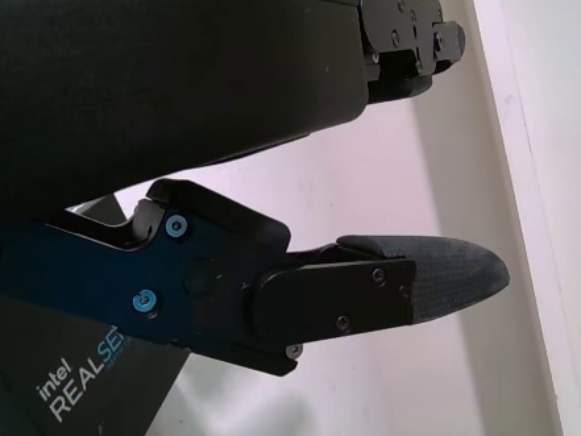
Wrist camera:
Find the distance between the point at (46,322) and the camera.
162 millimetres.
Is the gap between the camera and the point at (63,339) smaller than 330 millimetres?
Yes.
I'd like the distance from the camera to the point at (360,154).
546 millimetres.
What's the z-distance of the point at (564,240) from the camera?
478 millimetres.
